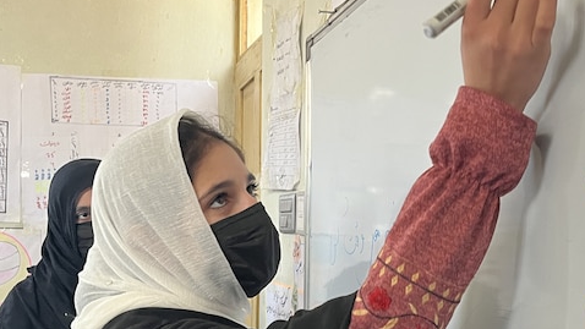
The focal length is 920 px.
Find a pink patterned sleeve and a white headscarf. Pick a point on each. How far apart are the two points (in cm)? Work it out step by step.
Pink patterned sleeve: at (437, 241), depth ~ 94.1 cm
White headscarf: at (151, 239), depth ~ 118.4 cm
Offset in the image plane ~ 35.3 cm
Depth offset = 118.4 - 94.1 = 24.3 cm
Straight-line distance = sqrt(offset in the image plane**2 + depth offset**2) = sqrt(35.3**2 + 24.3**2) = 42.9 cm
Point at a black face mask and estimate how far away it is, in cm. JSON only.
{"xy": [250, 247], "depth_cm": 119.7}
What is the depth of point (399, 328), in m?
0.951
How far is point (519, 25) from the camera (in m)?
0.912
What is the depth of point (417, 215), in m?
0.950
